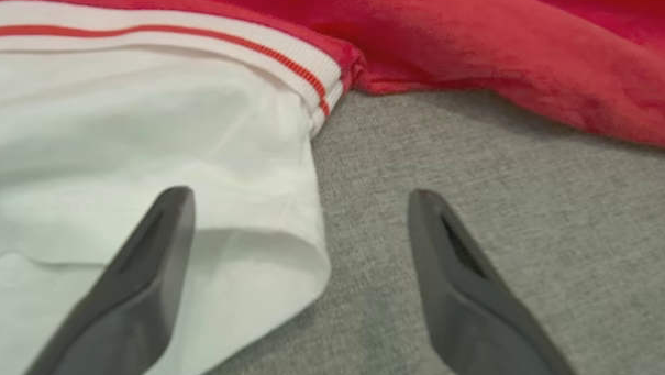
Looking at this photo, what's the depth of pixel [495, 258], in m? No need to be exact. Number only.
0.14
Work out how far pixel [442, 19] is from the camera's viewpoint. (Unit: m) No need to be exact. Number only.
0.15
Please report the distance between the lens and pixel [277, 64]. (Unit: m) No need to be exact. Number only.
0.14
How far off is pixel [19, 87] from whoever took this picture, in m? No need to be exact. Number only.
0.12
Depth ordering question: pixel [519, 58] in front of pixel [86, 228] relative to the camera?
no
